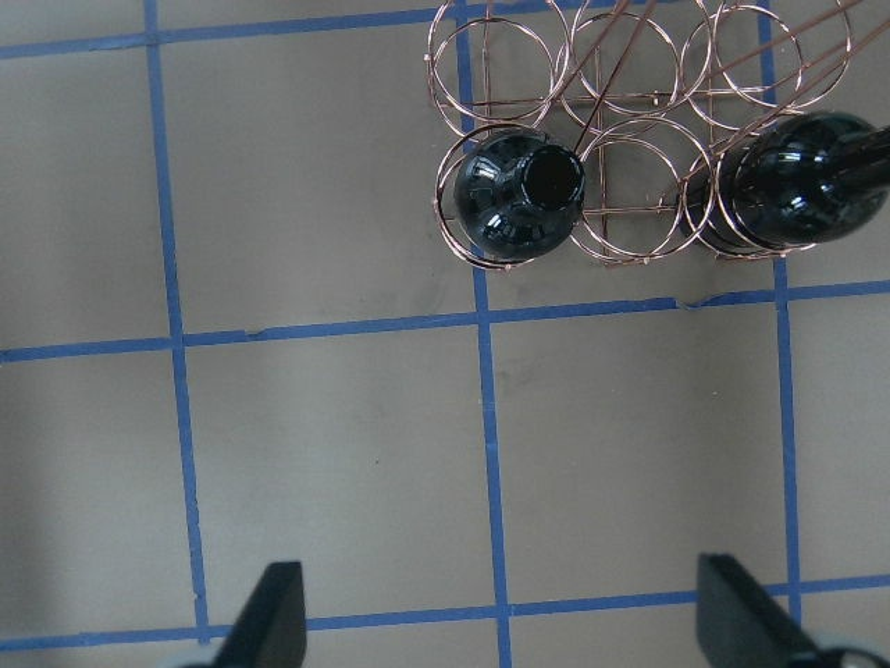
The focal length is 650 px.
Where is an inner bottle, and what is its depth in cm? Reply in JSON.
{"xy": [516, 187], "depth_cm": 26.7}
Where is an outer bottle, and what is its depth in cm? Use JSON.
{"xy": [800, 187], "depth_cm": 34.3}
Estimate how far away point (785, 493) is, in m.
0.522
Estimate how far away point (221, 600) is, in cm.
52.9
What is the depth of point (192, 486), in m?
0.524
